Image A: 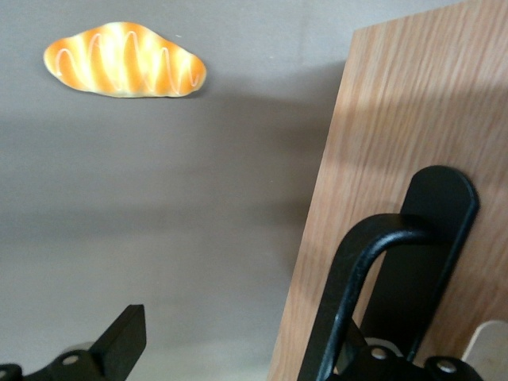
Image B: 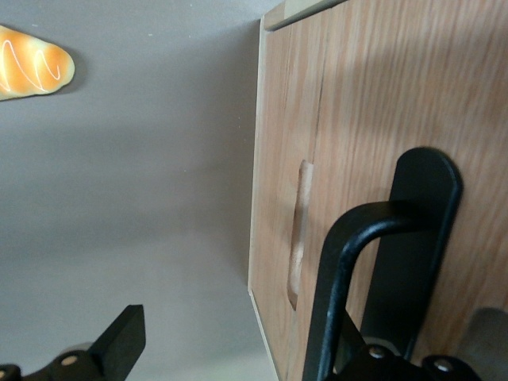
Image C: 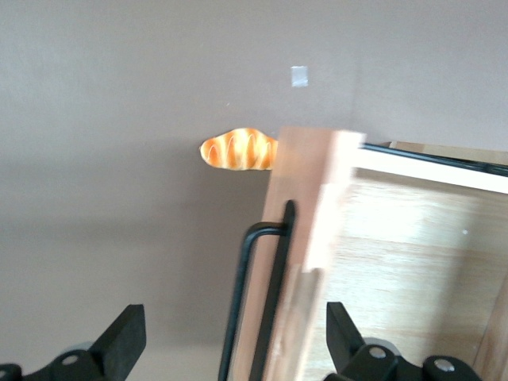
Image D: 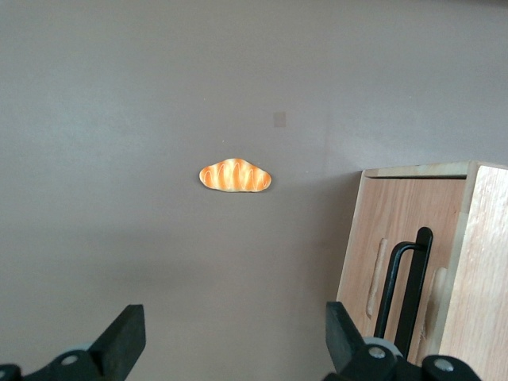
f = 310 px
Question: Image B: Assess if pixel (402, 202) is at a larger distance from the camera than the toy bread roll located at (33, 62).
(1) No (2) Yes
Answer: (1)

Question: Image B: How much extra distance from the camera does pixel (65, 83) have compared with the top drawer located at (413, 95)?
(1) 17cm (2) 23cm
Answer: (1)

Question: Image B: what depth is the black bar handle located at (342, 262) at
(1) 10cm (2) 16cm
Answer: (1)

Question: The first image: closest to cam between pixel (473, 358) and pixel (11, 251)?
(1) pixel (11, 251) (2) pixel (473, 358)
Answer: (2)

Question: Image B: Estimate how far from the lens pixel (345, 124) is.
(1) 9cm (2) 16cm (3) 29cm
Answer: (2)

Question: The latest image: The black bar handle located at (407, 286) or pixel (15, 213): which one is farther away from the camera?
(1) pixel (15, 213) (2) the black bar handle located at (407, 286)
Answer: (1)

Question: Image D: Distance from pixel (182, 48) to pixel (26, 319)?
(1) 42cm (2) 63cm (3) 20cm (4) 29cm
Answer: (2)

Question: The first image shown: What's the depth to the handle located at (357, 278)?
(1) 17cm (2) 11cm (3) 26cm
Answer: (2)

